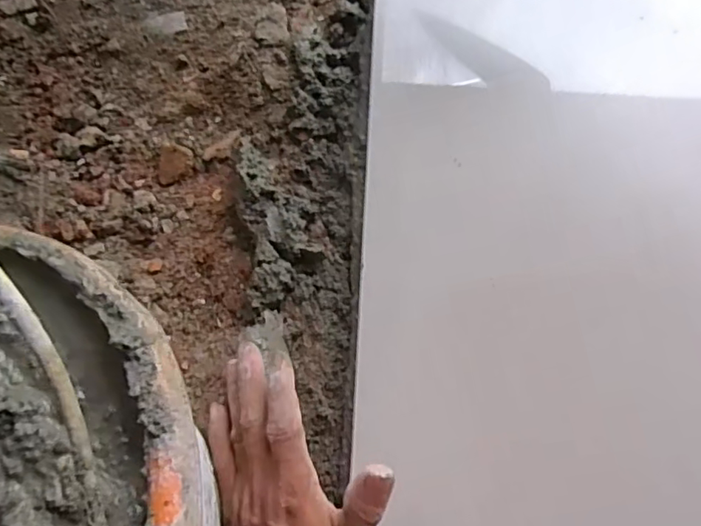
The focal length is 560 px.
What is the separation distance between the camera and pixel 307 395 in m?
0.398

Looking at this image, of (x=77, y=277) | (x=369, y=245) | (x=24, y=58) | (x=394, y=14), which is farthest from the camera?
(x=24, y=58)

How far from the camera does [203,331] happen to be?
1.412ft

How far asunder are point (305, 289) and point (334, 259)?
0.030m

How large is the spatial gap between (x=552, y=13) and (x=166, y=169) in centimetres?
33.6

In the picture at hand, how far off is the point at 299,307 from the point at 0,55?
327 mm

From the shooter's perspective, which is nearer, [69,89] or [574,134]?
[574,134]

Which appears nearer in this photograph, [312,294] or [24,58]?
[312,294]

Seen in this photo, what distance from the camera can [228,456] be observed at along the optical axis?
368 mm

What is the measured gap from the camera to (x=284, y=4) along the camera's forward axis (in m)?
0.468

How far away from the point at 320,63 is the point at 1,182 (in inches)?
10.23

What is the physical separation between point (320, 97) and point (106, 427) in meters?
0.295

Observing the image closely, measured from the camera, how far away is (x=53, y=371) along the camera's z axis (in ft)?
0.566

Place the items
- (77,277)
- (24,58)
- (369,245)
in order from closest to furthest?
(77,277) < (369,245) < (24,58)

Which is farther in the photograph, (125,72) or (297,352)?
(125,72)

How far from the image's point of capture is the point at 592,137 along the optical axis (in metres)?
0.425

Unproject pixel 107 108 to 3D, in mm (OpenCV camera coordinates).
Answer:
(-198, -127, 466)

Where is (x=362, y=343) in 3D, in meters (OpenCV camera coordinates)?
(0.008, 0.053, 0.375)

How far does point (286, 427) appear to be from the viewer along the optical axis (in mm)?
332

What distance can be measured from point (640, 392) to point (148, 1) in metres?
0.509

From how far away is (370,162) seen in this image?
0.404 m

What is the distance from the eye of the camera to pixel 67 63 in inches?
18.58

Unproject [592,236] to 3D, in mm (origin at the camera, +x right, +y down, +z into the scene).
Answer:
(188, -21, 422)
